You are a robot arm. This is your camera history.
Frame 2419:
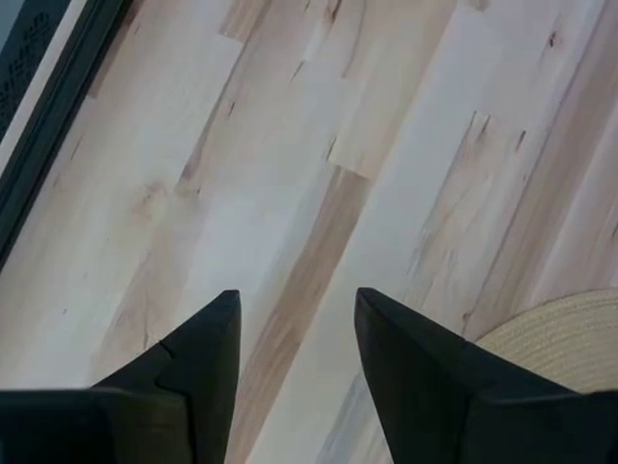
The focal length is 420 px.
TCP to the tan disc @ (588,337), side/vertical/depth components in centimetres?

Right by 21.7 cm; down by 10.7 cm; forward by 14.8 cm

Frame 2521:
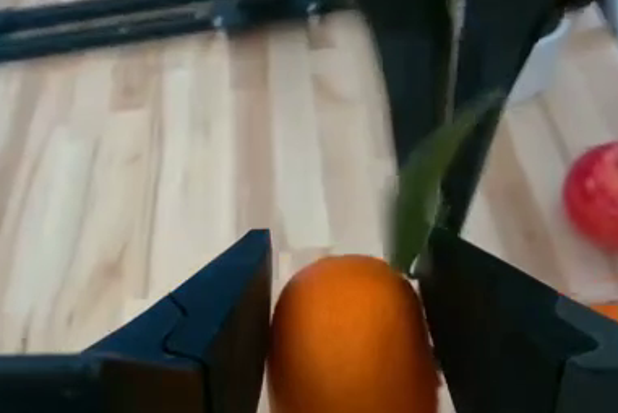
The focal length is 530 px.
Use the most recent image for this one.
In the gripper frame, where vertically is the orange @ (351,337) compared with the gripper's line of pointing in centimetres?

Down by 0.3 cm

